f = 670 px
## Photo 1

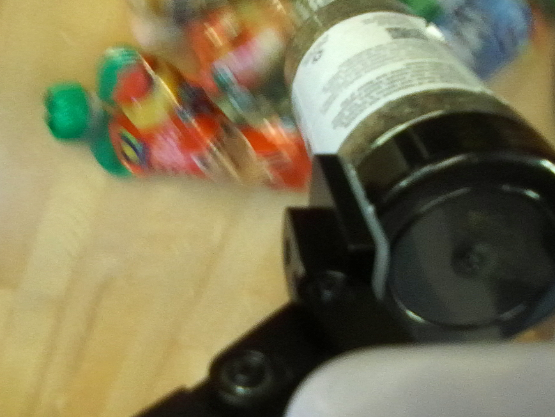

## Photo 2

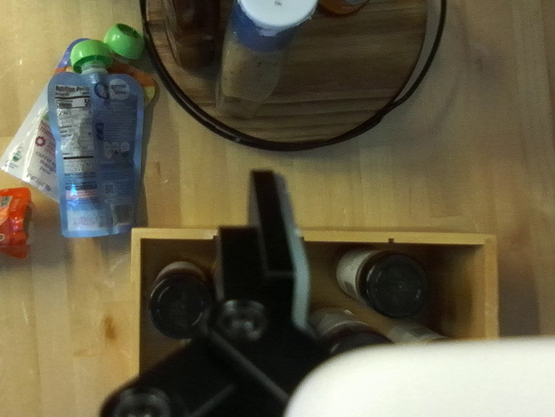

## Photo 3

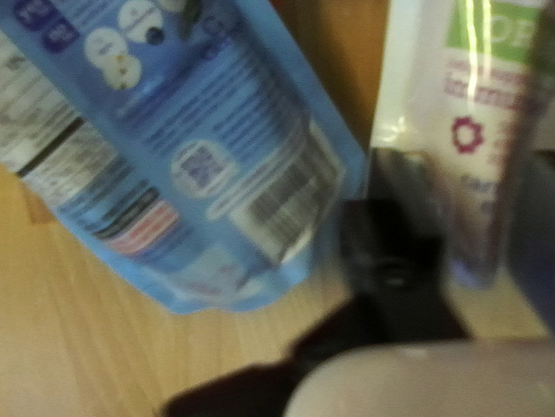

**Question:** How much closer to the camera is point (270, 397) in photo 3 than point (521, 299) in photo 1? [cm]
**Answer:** 5.9 cm

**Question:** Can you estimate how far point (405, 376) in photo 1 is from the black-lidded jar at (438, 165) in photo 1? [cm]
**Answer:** Around 6.2 cm

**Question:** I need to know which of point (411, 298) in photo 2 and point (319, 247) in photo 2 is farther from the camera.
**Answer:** Point (319, 247) in photo 2

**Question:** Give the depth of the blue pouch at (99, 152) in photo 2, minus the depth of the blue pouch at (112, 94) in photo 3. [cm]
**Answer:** 38.1 cm

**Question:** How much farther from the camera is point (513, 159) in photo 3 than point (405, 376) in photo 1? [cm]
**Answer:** 6.2 cm

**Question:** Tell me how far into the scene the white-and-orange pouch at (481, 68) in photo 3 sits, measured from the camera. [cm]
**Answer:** Around 14.7 cm

